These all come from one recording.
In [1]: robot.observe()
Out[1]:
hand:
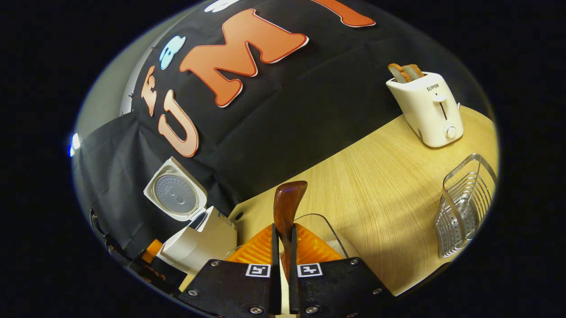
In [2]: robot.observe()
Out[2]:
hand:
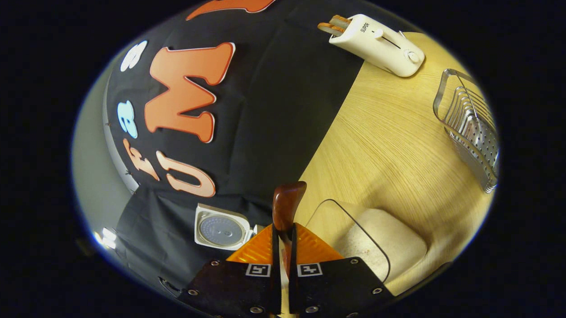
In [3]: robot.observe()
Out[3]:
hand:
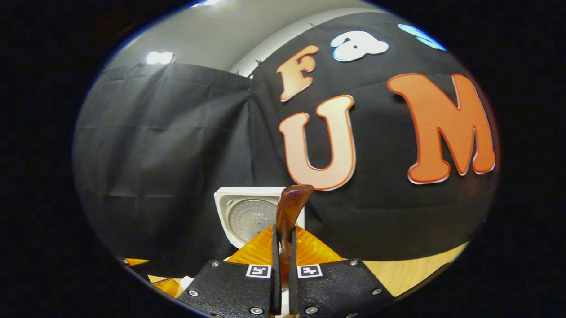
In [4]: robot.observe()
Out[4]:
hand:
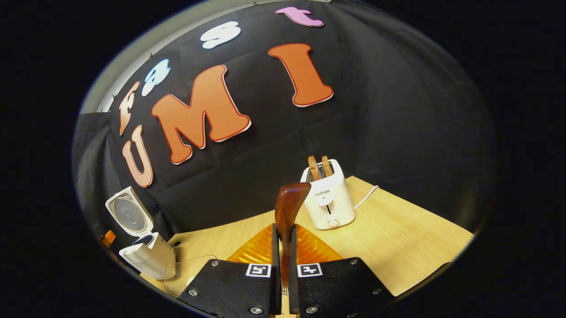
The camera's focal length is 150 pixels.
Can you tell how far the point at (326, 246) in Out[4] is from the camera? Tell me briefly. I'd say 9.0 cm.
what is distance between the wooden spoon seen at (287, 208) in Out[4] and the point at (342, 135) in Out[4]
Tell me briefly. Around 39.3 cm.
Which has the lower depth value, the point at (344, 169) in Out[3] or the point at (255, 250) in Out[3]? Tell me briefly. The point at (255, 250) in Out[3] is nearer the lens.
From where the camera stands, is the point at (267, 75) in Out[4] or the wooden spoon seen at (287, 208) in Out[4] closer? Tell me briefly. That would be the wooden spoon seen at (287, 208) in Out[4].
